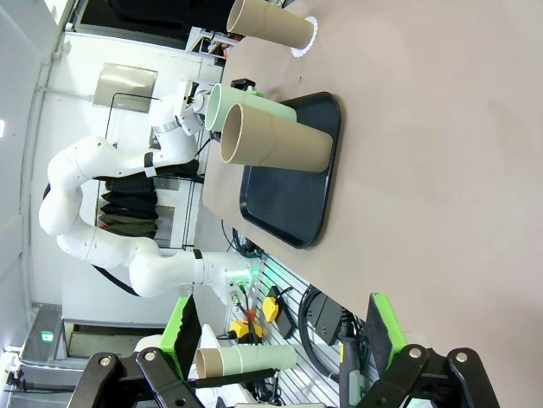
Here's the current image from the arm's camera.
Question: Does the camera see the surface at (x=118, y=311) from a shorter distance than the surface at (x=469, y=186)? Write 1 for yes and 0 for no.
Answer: 0

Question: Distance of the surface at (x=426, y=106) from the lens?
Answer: 1.1 ft

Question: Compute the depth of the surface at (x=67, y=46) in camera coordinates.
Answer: 10.5 ft

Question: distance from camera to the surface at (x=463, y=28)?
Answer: 0.9 ft

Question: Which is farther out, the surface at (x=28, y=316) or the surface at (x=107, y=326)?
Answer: the surface at (x=107, y=326)

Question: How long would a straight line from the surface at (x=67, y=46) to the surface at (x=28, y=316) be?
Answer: 12.3 ft

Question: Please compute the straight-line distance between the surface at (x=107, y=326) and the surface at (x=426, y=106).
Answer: 16.3 ft

